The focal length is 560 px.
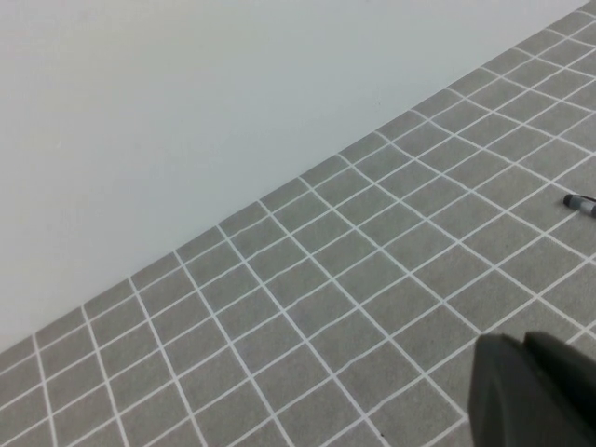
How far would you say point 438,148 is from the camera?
43.8 centimetres

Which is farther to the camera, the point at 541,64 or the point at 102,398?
the point at 541,64

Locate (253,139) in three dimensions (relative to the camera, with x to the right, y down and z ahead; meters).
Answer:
(-0.030, -0.068, 0.414)

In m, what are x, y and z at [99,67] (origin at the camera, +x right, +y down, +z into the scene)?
(-0.114, -0.096, 0.331)

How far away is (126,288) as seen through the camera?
39.8 centimetres

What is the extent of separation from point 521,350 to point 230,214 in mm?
351

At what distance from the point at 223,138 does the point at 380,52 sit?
0.144 m

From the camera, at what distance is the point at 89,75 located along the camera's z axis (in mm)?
330

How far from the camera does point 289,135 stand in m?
0.429

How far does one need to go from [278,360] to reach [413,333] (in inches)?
3.10

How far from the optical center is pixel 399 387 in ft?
0.977

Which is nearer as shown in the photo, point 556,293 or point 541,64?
point 556,293

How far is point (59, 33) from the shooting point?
1.015 feet

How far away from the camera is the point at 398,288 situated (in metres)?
0.347

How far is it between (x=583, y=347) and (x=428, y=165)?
17.9 cm

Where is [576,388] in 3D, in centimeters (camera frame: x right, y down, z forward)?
(4.4, 2.5, 8.8)

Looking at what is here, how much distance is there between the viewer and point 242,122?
402 millimetres

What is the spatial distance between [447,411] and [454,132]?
0.790 ft

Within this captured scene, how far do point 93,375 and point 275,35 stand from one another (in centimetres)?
25.0

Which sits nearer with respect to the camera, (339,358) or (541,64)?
(339,358)

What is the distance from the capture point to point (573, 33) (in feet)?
1.675
